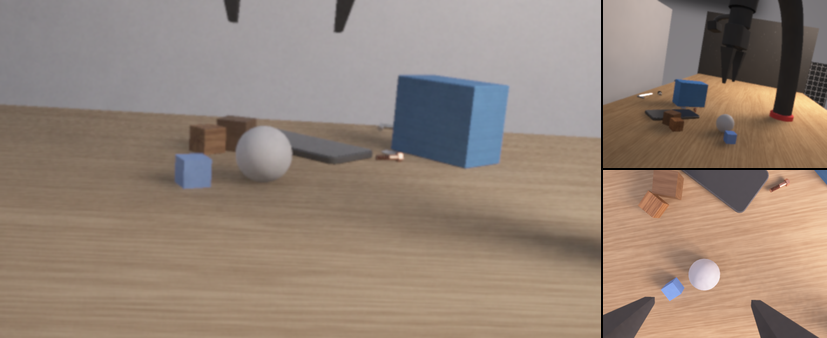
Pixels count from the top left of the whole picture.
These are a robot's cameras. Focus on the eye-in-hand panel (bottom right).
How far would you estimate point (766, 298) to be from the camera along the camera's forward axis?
0.277m

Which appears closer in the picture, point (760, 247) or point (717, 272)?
point (717, 272)

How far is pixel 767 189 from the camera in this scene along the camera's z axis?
0.241 metres

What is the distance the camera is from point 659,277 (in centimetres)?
27.7

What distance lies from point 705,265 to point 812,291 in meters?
0.195

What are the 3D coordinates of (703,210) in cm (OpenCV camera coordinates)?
(-1.8, -6.9, 25.1)

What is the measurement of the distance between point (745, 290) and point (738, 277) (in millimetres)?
28

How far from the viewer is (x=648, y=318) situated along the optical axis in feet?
0.965

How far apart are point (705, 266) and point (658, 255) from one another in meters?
0.094

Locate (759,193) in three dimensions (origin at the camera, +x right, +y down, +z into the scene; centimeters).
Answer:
(6.9, -9.3, 24.2)

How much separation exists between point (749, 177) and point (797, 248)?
0.137m

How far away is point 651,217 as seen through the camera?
25.7 centimetres

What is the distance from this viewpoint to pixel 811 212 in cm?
24.5

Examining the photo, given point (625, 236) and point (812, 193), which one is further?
point (625, 236)

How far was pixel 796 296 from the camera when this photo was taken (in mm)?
274

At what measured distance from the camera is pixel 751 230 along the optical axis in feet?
0.833
